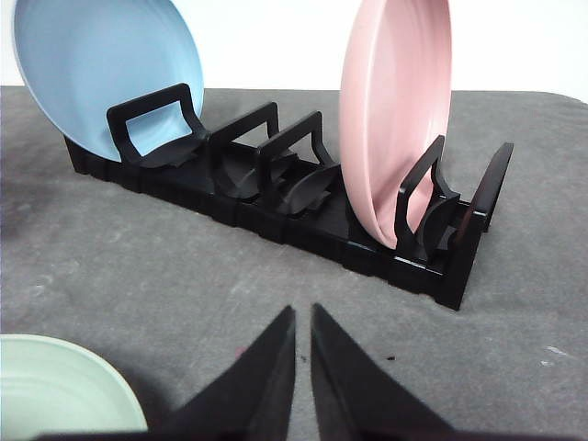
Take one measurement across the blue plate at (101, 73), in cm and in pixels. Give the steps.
Physical size ≈ 18.9 cm
Edge pixels: (23, 80), (202, 80)
Size in the image = 202 - 23 = 179 px
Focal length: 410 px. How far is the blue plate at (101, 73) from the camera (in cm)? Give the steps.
Depth = focal length × physical size / size in the image = 410 × 18.9 / 179 = 43.3 cm
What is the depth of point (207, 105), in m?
0.62
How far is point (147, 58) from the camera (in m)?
0.46
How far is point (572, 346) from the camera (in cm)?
25.9
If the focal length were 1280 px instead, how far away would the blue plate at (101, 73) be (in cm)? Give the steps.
Depth = focal length × physical size / size in the image = 1280 × 18.9 / 179 = 135.2 cm
